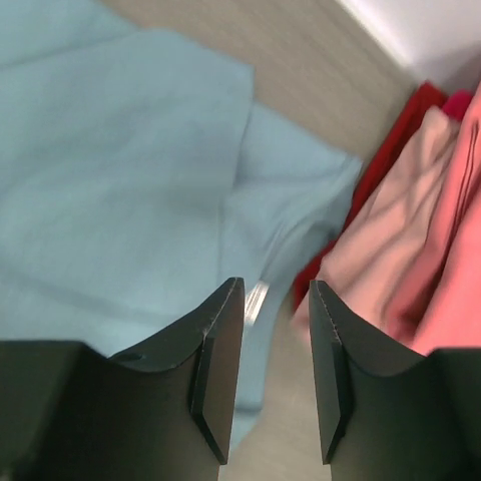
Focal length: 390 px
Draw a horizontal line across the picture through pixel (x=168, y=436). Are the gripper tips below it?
No.

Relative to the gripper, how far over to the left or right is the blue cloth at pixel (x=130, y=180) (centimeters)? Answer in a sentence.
Seen from the wrist camera, the blue cloth is offset from the fingertips by 9.4cm to the left.

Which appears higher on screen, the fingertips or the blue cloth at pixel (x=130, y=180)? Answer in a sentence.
In the shot, the blue cloth at pixel (x=130, y=180) appears higher than the fingertips.

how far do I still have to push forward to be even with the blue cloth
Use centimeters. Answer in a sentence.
In the pointing direction, the distance still to close between the jaws and the blue cloth is 10.5cm.

